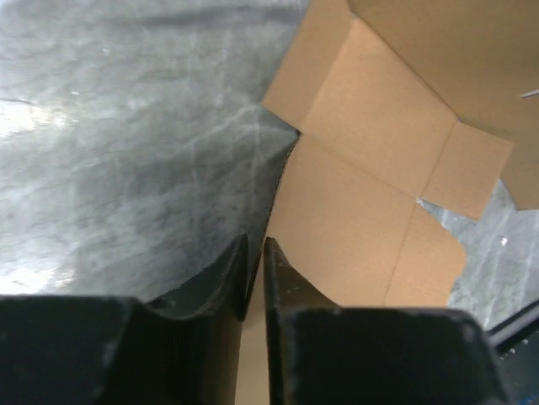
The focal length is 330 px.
The fingertips would draw level with the cardboard at pixel (x=384, y=143) after a forward move of 7 cm.
For alignment with the cardboard at pixel (x=384, y=143), the direction of travel is right.
